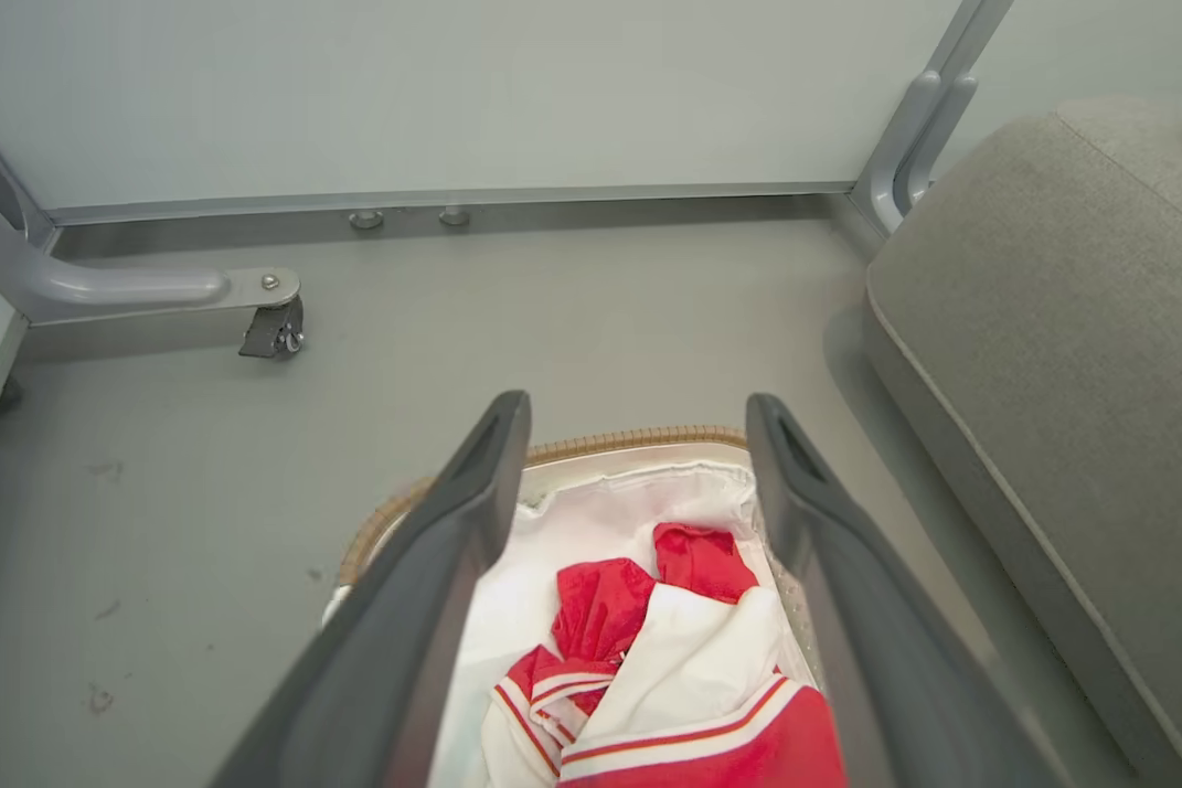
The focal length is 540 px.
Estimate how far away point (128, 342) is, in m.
0.497
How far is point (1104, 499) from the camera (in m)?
0.358
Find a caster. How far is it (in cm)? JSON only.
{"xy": [276, 329], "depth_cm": 47.6}
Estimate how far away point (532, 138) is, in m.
0.567
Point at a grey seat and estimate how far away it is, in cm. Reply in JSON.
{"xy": [1131, 365], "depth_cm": 33.6}
